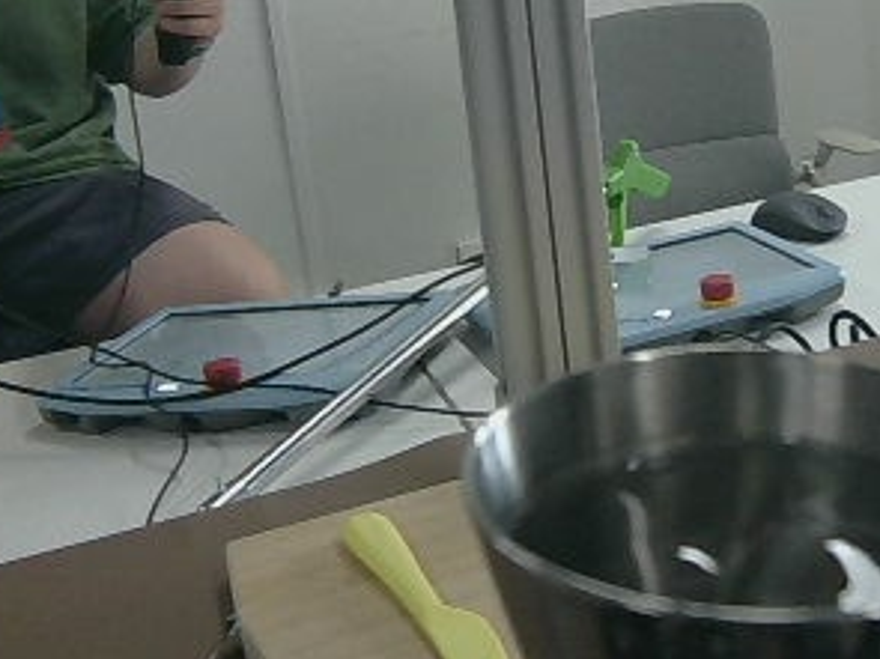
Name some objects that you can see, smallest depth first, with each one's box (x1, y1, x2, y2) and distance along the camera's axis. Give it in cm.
black computer mouse: [752, 188, 847, 242]; 141.0 cm
gray office chair: [591, 3, 880, 224]; 248.0 cm

